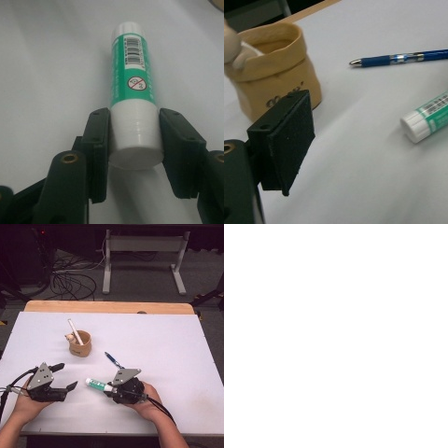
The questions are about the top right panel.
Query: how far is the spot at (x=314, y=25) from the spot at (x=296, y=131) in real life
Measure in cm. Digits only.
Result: 36
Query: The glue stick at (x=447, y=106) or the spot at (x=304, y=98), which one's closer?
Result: spot at (x=304, y=98)
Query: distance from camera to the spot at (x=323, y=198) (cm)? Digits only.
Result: 16
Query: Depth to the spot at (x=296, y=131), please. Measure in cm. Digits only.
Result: 9
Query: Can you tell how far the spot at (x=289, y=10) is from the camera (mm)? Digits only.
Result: 1691
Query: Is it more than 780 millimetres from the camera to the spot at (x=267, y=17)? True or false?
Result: True.
